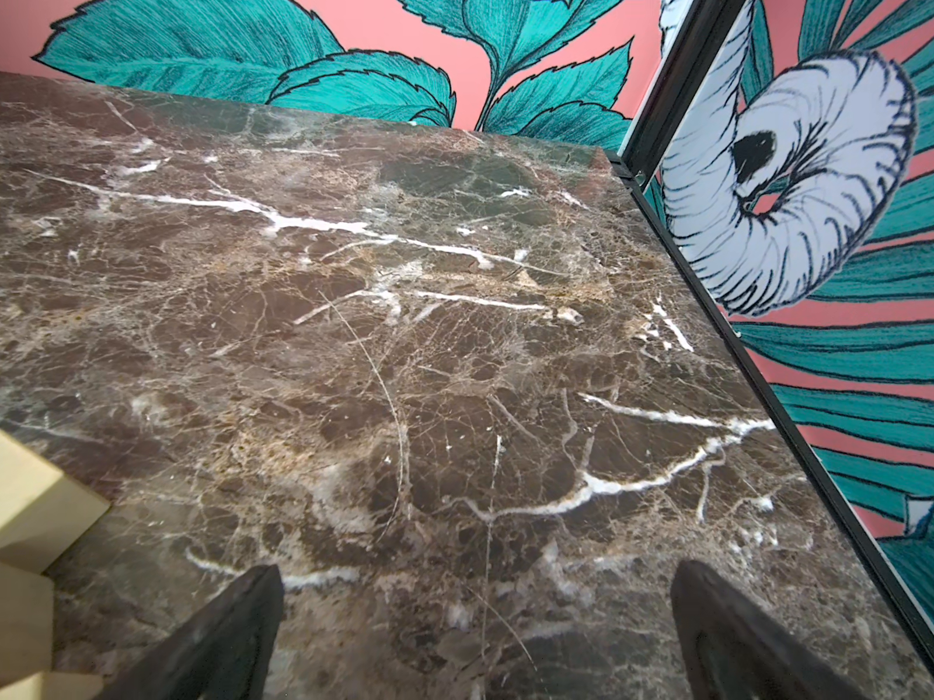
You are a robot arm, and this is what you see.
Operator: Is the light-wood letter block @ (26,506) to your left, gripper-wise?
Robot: yes
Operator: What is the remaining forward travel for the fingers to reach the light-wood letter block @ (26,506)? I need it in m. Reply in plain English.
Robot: The remaining forward travel before the fingers are even with the light-wood letter block @ (26,506) is 0.020 m.
